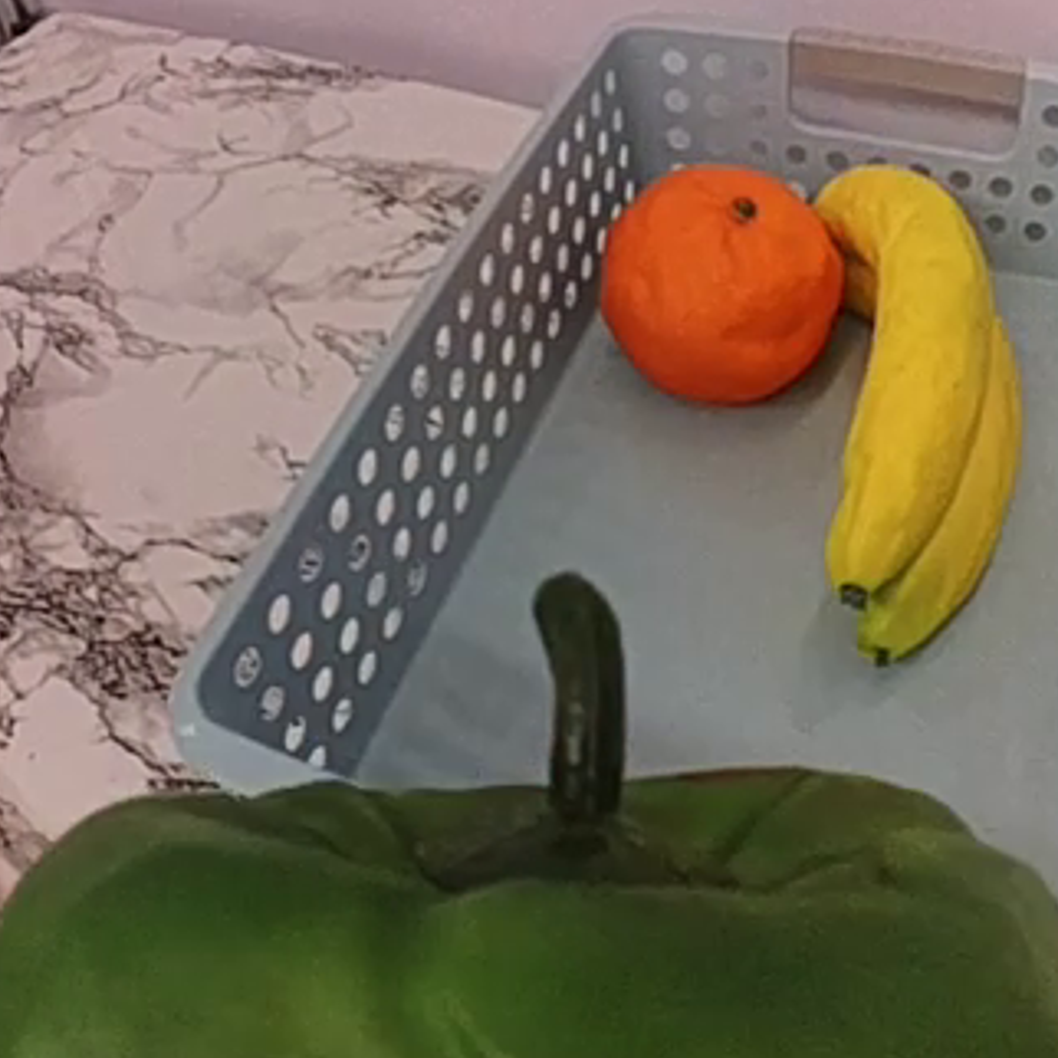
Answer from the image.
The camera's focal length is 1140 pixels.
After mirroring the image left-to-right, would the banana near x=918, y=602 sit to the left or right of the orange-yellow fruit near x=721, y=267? left
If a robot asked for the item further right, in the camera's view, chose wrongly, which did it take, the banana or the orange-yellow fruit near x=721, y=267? the orange-yellow fruit
